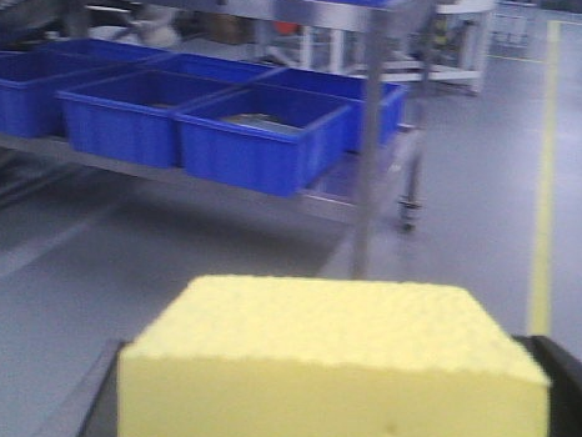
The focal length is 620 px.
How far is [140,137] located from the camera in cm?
169.0

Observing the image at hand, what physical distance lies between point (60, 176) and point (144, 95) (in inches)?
28.62

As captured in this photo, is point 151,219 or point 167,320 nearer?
point 167,320

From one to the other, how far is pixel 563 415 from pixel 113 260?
78.94 inches

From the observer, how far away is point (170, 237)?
2149 mm

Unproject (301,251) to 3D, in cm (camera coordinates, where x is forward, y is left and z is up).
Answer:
(208.7, -3.6, -11.2)

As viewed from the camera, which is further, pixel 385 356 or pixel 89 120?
pixel 89 120

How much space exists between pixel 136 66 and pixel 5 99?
493 millimetres

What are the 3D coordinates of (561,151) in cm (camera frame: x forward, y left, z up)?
(309.0, -138.0, 34.2)

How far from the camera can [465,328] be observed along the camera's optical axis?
90 mm

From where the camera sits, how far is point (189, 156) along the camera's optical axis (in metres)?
1.66

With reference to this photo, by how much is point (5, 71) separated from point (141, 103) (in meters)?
0.45

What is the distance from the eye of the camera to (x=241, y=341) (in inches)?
3.22

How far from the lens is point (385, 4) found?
143.9 cm

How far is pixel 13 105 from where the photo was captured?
1.83 meters

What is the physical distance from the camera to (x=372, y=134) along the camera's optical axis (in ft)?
4.86

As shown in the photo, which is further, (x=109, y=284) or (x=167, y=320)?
(x=109, y=284)

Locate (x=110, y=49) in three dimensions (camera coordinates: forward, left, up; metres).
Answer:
(2.342, 0.669, 0.631)

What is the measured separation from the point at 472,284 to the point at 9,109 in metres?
1.49

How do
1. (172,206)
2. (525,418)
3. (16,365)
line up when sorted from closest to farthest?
(525,418) → (16,365) → (172,206)

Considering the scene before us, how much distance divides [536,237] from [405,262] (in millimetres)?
562

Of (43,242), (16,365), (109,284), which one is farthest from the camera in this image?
(43,242)

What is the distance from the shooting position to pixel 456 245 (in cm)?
216.8
